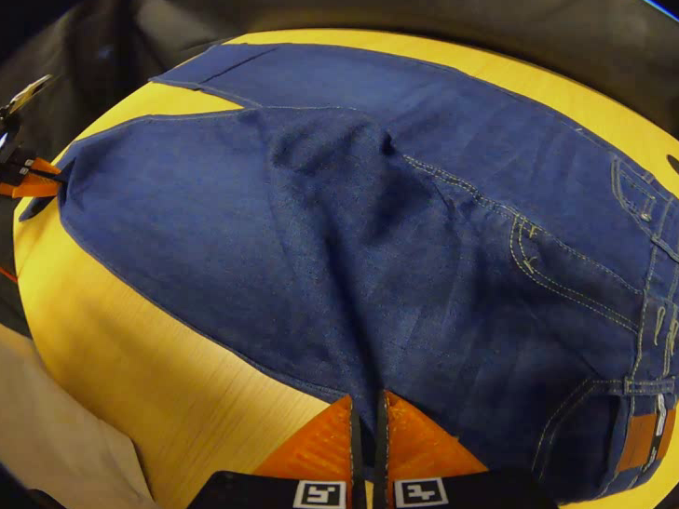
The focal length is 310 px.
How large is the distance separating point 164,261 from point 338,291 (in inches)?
5.65

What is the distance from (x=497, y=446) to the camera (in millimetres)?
115

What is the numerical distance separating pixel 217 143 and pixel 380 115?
0.145m

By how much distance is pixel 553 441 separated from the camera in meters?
0.106

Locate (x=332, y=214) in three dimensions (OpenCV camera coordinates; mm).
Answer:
(-4, -28, 183)

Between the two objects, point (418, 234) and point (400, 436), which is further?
point (418, 234)

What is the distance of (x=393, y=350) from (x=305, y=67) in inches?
13.55

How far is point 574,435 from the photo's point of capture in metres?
0.104

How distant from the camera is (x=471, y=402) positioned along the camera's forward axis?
0.132 m

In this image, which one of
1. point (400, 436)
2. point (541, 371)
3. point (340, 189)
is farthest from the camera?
point (340, 189)

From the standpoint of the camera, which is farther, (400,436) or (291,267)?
(291,267)

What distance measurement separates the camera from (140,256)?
211 mm

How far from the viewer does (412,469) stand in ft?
0.236

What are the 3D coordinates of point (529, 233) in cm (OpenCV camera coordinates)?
(12.4, -1.8, 16.7)

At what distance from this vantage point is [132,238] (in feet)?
0.716

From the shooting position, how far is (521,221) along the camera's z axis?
17.2 centimetres

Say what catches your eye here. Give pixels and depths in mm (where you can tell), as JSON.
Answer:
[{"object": "table", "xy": [162, 379], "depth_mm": 172}, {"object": "waistband", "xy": [665, 295]}]

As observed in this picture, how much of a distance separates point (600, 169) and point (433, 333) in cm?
23.8
